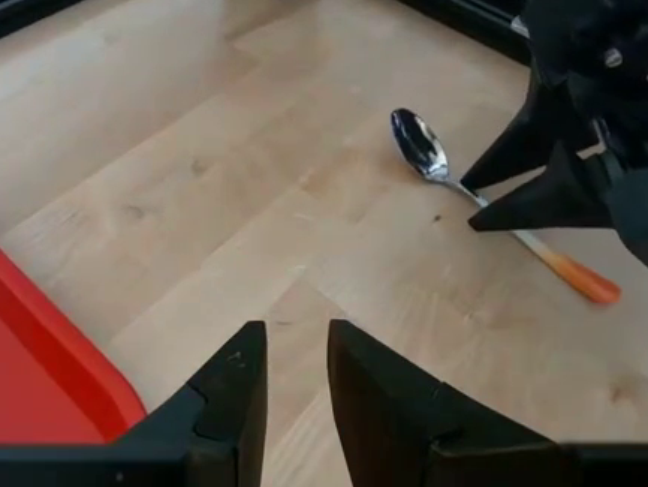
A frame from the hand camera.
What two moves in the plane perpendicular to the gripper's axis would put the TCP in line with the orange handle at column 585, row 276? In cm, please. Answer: It's 18.3 cm to the right and 4.6 cm down.
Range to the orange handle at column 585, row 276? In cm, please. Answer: 28.0 cm, roughly.
